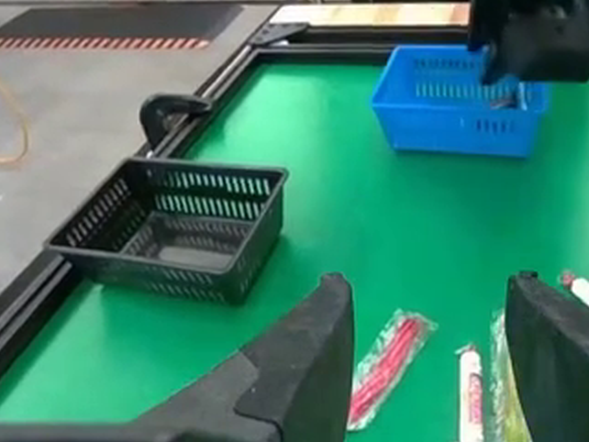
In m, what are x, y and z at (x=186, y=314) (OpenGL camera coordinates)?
(-0.076, -0.067, -0.447)

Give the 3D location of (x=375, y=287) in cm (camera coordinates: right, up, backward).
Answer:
(5.9, -4.7, -42.6)

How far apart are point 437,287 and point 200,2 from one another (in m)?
3.386

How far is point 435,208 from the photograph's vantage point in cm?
47.3

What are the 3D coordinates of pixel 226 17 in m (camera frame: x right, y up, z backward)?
(-0.355, 1.096, -3.229)

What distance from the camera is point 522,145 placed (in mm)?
485

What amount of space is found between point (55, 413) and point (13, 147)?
7.860 ft

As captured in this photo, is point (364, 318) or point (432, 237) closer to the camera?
point (364, 318)

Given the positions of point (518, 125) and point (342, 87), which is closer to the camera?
point (518, 125)

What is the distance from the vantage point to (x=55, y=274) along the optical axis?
48.8 centimetres

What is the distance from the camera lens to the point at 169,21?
3.323 metres

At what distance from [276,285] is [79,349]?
0.143 meters

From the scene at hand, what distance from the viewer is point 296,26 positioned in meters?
0.762

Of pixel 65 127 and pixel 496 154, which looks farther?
pixel 65 127

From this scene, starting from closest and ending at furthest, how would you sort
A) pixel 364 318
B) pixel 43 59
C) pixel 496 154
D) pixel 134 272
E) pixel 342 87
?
pixel 364 318 < pixel 134 272 < pixel 496 154 < pixel 342 87 < pixel 43 59

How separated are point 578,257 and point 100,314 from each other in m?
0.353

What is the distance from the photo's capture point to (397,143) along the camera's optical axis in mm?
534

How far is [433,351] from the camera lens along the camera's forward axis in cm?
37.4

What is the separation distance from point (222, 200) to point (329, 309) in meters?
0.418

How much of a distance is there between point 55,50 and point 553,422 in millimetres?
3584

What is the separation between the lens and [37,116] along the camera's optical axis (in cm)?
272.3

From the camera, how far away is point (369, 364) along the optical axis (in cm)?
37.6

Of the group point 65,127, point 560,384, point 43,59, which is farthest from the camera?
point 43,59
